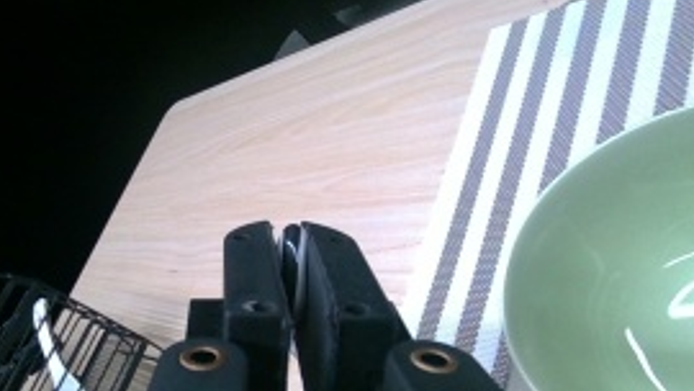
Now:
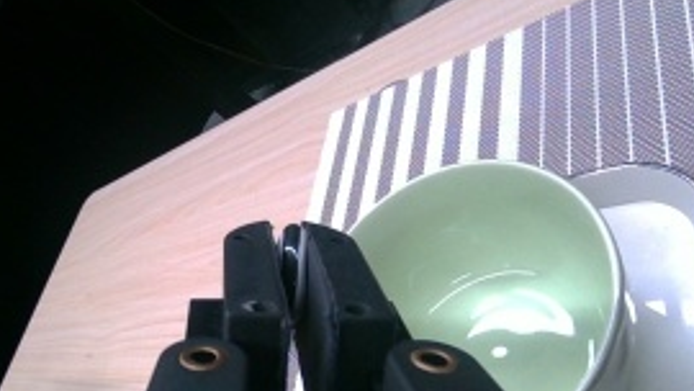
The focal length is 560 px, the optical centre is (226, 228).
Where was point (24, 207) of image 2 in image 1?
[94, 112]
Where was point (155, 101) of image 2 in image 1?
[235, 13]
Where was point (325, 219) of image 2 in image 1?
[479, 153]
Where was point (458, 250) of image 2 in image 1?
out of view
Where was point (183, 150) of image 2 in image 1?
[290, 62]
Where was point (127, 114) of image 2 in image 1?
[204, 24]
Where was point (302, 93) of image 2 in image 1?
[449, 5]
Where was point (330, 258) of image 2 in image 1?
on the gripper
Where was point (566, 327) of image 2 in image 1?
out of view
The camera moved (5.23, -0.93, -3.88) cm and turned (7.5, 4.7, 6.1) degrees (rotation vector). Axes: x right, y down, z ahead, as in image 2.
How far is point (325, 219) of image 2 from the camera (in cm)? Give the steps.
In image 1: (479, 153)
Lens distortion: small
Corrected for the turn = (479, 153) rotated by (-7.5, -4.7, -6.1) degrees = (418, 205)
Shift in x = 418 - 325 = 93 px
Pixels from centre = 418 - 226 = 192 px
Depth = (focal length × move right - pixels from centre × move ahead) / shift = (560 × 5.23 - 192 × (-3.88)) / 93 = (2928.8 - (-744.96)) / 93 = 3673.76 / 93 = 39.5 cm
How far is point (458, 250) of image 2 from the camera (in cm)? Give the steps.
In image 1: out of view, so can't triangulate
Depth ≈ 24.6 cm
